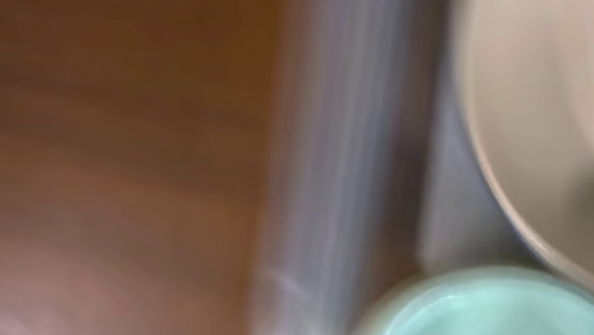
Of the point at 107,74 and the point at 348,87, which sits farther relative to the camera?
the point at 107,74

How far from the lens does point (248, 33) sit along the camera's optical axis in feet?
0.889

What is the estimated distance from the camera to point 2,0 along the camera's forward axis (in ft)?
0.972

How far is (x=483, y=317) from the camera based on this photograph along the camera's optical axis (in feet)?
0.760

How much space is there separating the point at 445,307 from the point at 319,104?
114 mm

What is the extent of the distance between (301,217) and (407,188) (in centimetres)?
5.5

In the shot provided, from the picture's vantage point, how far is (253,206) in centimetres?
27.4

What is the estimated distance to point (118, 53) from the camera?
28.5 cm

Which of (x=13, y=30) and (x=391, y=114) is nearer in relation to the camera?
(x=391, y=114)

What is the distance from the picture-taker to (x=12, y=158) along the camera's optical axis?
0.982 feet

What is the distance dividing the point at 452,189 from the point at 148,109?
0.516 ft

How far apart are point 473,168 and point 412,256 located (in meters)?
0.053

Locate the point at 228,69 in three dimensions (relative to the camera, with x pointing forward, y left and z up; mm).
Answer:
(274, 32, 48)

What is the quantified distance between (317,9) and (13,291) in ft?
0.716

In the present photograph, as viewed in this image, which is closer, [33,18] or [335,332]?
[335,332]

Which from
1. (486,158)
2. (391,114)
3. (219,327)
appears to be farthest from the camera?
(219,327)

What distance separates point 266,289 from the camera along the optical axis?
0.902ft

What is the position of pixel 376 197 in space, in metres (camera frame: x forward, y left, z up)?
(0.261, -0.040, -0.015)

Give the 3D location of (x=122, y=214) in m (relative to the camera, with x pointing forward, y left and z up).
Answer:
(0.289, 0.089, -0.024)

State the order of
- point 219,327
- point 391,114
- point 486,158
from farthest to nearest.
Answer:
point 219,327 → point 391,114 → point 486,158

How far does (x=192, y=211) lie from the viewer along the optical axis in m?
0.281

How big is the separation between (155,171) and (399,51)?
13.7cm

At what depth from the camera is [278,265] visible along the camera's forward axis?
27.3cm
